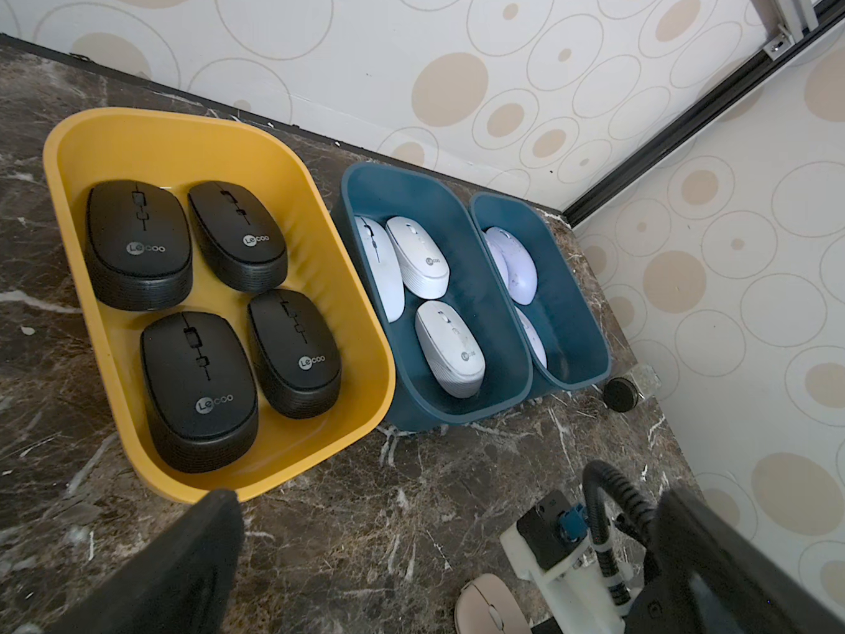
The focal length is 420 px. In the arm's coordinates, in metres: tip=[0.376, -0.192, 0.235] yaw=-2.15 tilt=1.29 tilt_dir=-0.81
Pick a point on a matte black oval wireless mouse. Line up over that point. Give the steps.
Matte black oval wireless mouse: at (240, 242)
Spot straight below the gripper: (195, 610)
Gap right in the image ≈ -0.053 m (measured parallel to the ground, though from here the point appears right of the landing spot)
Gap up in the image ≈ 0.203 m
Image right, in the arm's axes = (cos(yaw), sin(yaw)) = (cos(-2.15), sin(-2.15)) = (-0.547, -0.837)
Image up, in the arm's axes = (-sin(yaw), cos(yaw)) = (0.837, -0.547)
Move = gap right × image right + gap up × image up = -0.053 × (-0.547, -0.837) + 0.203 × (0.837, -0.547) = (0.199, -0.067) m
Goal = tip + move = (0.376, -0.192) + (0.199, -0.067) = (0.575, -0.259) m
Distance to move = √(0.199² + (-0.067)²) = 0.210 m
Already lined up (within 0.02 m)? 0.210 ≥ 0.02, so no
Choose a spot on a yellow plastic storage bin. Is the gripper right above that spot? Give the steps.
Yellow plastic storage bin: at (170, 149)
Spot straight below the gripper: (195, 610)
Gap right in the image ≈ -0.120 m
Gap up in the image ≈ 0.246 m
Image right, in the arm's axes = (cos(yaw), sin(yaw)) = (cos(-2.15), sin(-2.15)) = (-0.547, -0.837)
Image up, in the arm's axes = (-sin(yaw), cos(yaw)) = (0.837, -0.547)
Move = gap right × image right + gap up × image up = -0.120 × (-0.547, -0.837) + 0.246 × (0.837, -0.547) = (0.272, -0.034) m
Goal = tip + move = (0.376, -0.192) + (0.272, -0.034) = (0.648, -0.226) m
Distance to move = √(0.272² + (-0.034)²) = 0.274 m
Lined up (within 0.02 m)? 0.274 ≥ 0.02, so no
